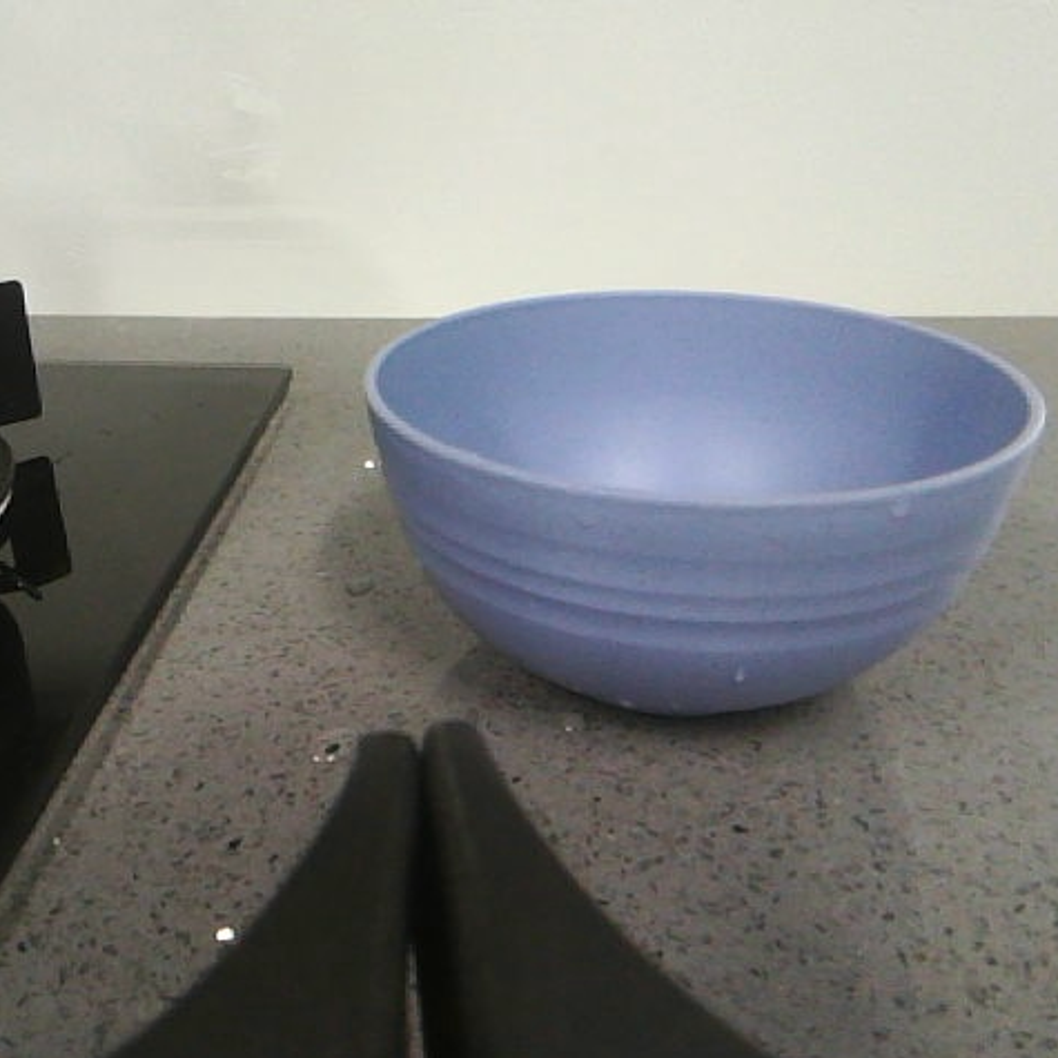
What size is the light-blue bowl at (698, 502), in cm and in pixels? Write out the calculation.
Actual size ~ 12.0 cm
Opposite edges: (397, 503), (1005, 503)
Size in the image = 1005 - 397 = 608 px
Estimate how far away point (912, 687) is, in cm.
26.9
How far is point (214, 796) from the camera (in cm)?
23.5
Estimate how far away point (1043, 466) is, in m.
0.389
